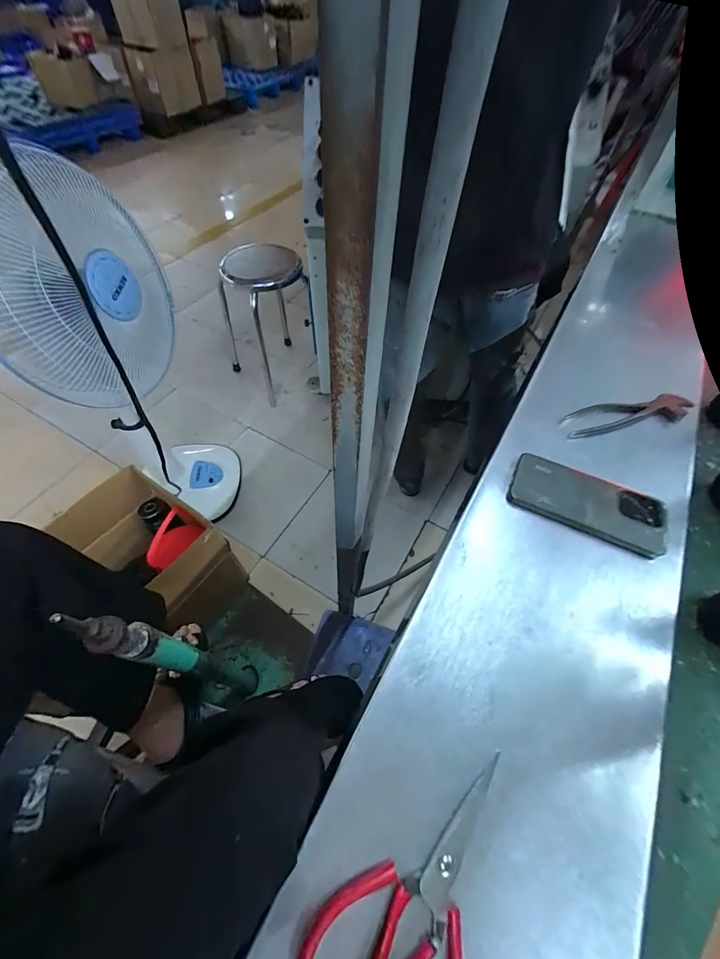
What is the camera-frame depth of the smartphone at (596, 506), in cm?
43.9
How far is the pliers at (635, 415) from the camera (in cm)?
52.1
